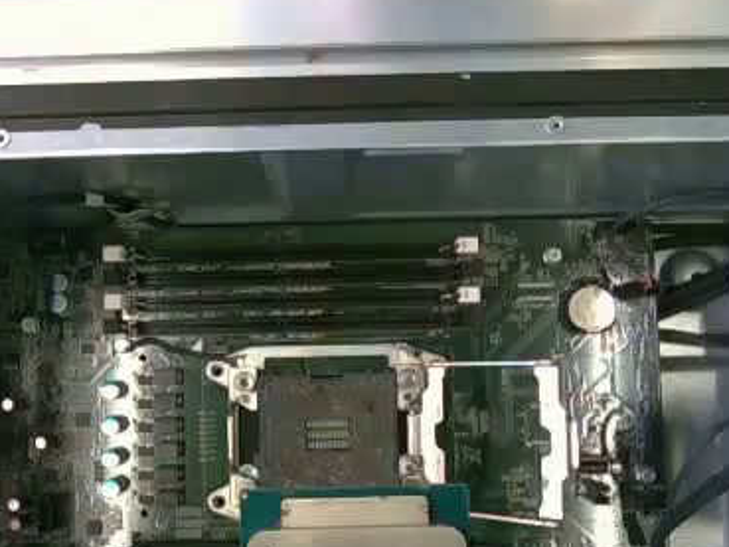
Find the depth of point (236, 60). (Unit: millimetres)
369 millimetres from the camera.
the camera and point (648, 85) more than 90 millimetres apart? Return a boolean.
true
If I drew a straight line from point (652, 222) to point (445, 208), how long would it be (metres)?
It's about 0.102 metres.
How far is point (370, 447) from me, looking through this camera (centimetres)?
Around 32.9 centimetres.
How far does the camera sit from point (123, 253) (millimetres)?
The depth is 322 millimetres.
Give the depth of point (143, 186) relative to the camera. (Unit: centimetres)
I'd say 29.2 centimetres.
